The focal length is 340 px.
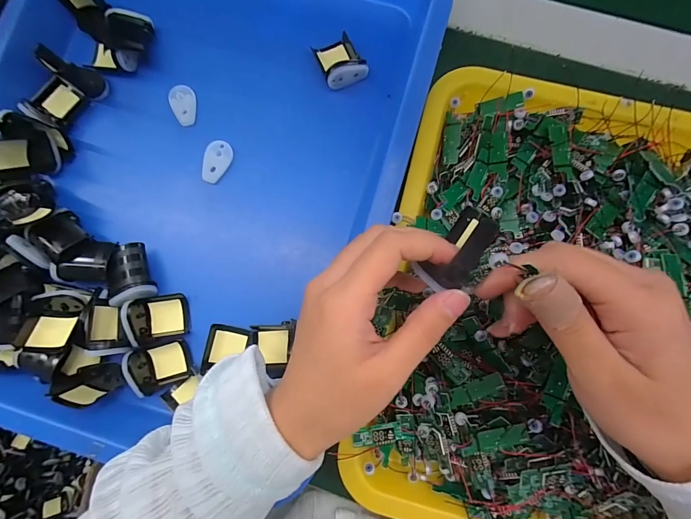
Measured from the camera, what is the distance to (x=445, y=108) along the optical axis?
0.881 ft

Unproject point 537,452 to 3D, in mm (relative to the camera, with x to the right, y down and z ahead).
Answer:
(124, 125, 222)

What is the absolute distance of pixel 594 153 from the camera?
25.6 cm

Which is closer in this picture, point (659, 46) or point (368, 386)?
point (368, 386)

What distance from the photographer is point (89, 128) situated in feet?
0.99

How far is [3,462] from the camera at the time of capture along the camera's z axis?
0.68 meters

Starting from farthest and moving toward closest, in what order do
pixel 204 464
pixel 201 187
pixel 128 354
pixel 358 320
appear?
pixel 201 187
pixel 128 354
pixel 204 464
pixel 358 320

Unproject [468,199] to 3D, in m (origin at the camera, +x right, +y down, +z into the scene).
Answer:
(0.093, -0.045, 0.259)

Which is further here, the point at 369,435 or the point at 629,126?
the point at 629,126

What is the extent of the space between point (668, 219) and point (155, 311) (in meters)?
0.38

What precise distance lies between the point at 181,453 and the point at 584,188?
0.31 metres

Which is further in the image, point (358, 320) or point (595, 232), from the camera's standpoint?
point (595, 232)

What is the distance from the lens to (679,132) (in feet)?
0.85

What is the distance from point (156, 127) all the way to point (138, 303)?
0.498 ft

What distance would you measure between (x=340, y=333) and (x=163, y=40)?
1.027ft

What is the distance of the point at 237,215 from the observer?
293 mm

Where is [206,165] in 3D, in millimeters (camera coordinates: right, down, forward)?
(-116, -78, 286)

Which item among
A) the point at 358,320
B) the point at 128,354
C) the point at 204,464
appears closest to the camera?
the point at 358,320

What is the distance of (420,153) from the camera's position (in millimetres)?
259

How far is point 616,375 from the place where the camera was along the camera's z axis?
0.14 m

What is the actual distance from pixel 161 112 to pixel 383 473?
1.119 feet

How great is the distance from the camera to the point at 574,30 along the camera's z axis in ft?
1.10

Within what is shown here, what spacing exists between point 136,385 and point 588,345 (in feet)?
0.94
